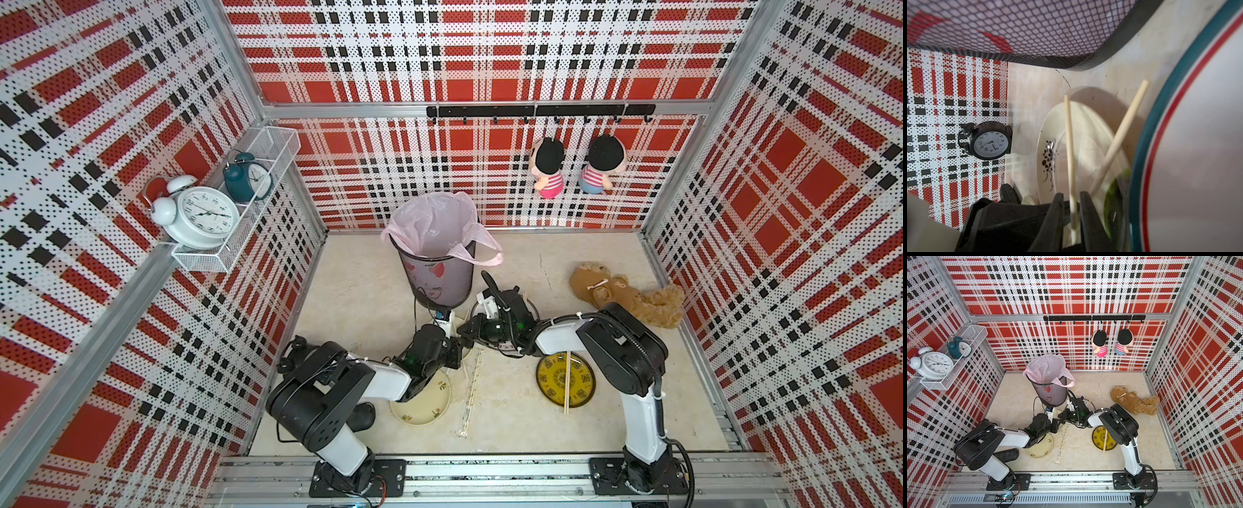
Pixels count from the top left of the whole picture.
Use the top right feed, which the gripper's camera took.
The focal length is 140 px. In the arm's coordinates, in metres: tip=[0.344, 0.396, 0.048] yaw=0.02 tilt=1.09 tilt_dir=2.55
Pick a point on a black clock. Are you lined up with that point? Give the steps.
Black clock: at (988, 142)
Going straight down, the gripper lands at: (1105, 194)
Offset right in the picture ≈ -0.383 m
Offset up in the picture ≈ 0.023 m
Picture right, in the arm's axes = (cos(yaw), sin(yaw)) = (cos(0.02), sin(0.02)) = (1.000, 0.020)
Picture up, in the arm's axes = (-sin(yaw), cos(yaw)) = (-0.020, 1.000)
Move = offset right · picture right + offset up · picture up = -0.383 · (1.000, 0.020) + 0.023 · (-0.020, 1.000) = (-0.383, 0.015) m
Goal = tip + move = (0.344, 0.396) + (-0.383, 0.015) = (-0.039, 0.411) m
Distance to move = √((-0.383)² + 0.015²) = 0.383 m
Lined up (within 0.02 m)? 0.383 ≥ 0.02, so no
